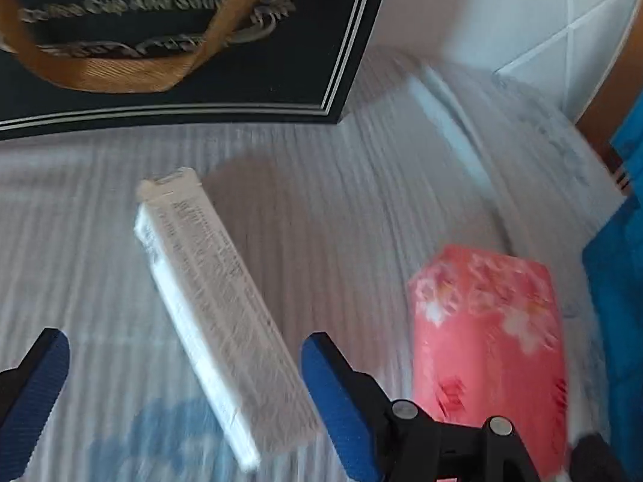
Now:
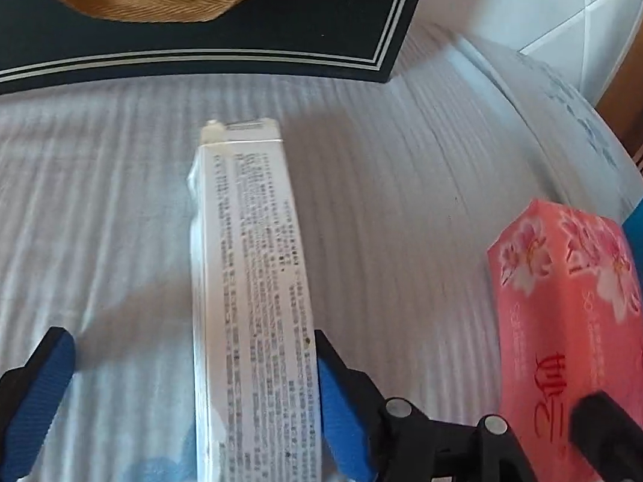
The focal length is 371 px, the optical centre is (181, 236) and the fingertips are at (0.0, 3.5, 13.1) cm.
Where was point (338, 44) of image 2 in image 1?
[287, 95]
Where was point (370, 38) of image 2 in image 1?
[317, 87]
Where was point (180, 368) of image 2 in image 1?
[132, 372]
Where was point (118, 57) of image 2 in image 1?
[92, 113]
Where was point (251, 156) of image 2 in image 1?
[183, 203]
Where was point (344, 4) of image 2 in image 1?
[290, 61]
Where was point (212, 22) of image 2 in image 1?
[166, 92]
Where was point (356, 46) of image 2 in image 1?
[305, 95]
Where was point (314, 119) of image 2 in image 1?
[259, 164]
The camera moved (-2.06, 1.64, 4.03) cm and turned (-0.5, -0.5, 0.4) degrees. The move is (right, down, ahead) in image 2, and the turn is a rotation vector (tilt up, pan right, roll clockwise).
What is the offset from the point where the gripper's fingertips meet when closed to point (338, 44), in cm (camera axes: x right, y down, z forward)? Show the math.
Same point in image 1: (287, 95)
Lens distortion: too large to triangulate
Depth by eye ~ 17.7 cm
Right of the camera ~ 9.0 cm
Down from the camera ~ -10.9 cm
From the fingertips = (right, down, depth) - fingertips = (9.0, -10.9, 17.7) - (0.0, 3.5, 13.1) = (9.0, -14.4, 4.6) cm
Between the fingers? no
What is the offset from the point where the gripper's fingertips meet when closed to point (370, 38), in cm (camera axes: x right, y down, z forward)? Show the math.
Same point in image 1: (317, 87)
Lens distortion: too large to triangulate
Depth by eye ~ 17.3 cm
Right of the camera ~ 11.0 cm
Down from the camera ~ -11.6 cm
From the fingertips = (right, down, depth) - fingertips = (11.0, -11.6, 17.3) - (0.0, 3.5, 13.1) = (11.0, -15.1, 4.2) cm
Between the fingers? no
